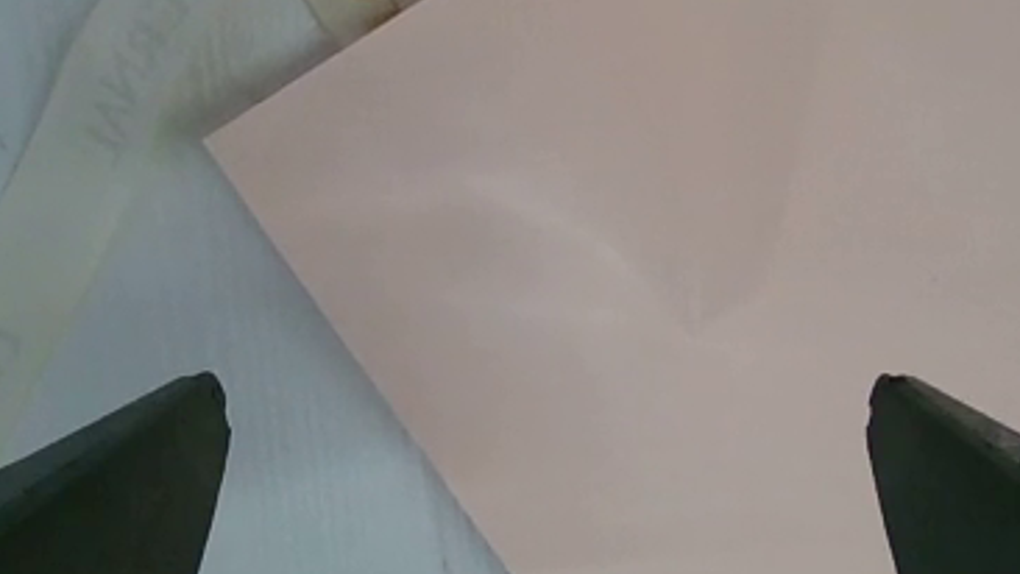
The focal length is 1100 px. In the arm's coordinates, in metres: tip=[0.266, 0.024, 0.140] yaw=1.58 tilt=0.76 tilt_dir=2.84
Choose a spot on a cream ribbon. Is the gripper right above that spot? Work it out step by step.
Cream ribbon: pixel (199, 20)
Going straight down, the gripper lands at: (408, 265)
Gap right in the image ≈ -0.045 m
Gap up in the image ≈ 0.057 m
Image right, in the arm's axes = (cos(yaw), sin(yaw)) = (cos(1.58), sin(1.58)) = (-0.009, 1.000)
Image up, in the arm's axes = (-sin(yaw), cos(yaw)) = (-1.000, -0.009)
Move = gap right * image right + gap up * image up = -0.045 * (-0.009, 1.000) + 0.057 * (-1.000, -0.009) = (-0.057, -0.046) m
Target = tip + move = (0.266, 0.024) + (-0.057, -0.046) = (0.209, -0.022) m
Length of the move = sqrt((-0.057)^2 + (-0.046)^2) = 0.073 m
Lined up (within 0.02 m)? 0.073 >= 0.02, so no
